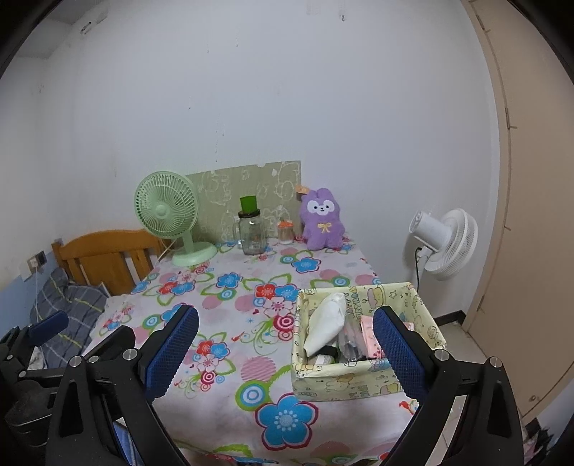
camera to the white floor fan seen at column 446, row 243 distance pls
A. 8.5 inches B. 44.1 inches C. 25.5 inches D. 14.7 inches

C

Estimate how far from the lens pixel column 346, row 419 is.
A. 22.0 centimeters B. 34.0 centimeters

A

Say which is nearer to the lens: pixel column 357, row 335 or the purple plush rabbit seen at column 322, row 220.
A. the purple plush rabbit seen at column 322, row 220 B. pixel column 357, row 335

B

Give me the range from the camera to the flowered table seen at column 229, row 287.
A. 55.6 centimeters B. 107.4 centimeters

A

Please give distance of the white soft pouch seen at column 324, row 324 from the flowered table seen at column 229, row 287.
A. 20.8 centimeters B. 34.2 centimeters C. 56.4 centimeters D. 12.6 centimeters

B

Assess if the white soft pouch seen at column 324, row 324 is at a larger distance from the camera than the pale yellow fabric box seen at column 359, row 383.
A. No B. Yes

B

